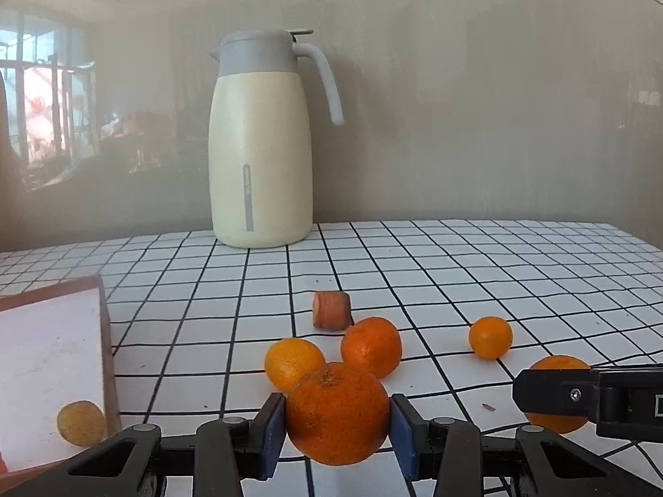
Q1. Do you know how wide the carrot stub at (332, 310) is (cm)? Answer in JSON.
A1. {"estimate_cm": 2.9}

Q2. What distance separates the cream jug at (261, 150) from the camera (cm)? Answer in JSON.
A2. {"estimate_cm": 43.0}

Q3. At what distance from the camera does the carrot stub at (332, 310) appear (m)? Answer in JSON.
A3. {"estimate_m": 0.294}

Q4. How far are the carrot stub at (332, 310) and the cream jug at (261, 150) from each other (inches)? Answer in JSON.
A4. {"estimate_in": 9.5}

